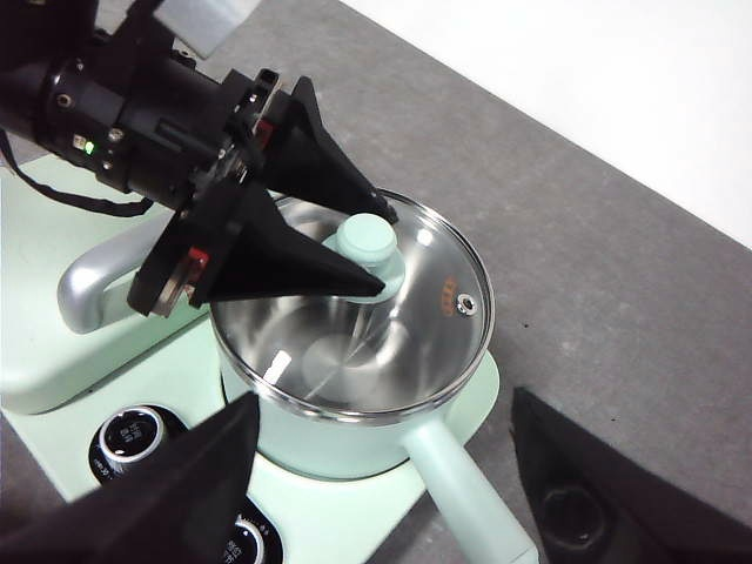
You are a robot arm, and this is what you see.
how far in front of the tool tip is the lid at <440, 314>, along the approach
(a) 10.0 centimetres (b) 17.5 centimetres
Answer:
(b) 17.5 centimetres
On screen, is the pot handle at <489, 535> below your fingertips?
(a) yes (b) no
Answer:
(a) yes
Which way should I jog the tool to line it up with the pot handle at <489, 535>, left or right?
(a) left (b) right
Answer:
(b) right
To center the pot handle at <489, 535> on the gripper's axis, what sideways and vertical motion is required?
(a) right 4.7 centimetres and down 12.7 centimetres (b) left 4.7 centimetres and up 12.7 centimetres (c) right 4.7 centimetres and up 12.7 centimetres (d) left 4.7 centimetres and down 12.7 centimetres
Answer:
(a) right 4.7 centimetres and down 12.7 centimetres
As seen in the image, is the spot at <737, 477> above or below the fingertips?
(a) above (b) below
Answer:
(b) below
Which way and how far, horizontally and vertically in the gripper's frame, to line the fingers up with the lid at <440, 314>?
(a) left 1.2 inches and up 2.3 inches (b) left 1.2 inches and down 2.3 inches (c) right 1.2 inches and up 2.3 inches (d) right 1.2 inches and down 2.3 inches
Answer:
(d) right 1.2 inches and down 2.3 inches
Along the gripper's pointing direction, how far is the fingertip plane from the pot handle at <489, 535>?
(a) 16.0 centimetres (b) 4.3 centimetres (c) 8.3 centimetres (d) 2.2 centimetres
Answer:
(c) 8.3 centimetres
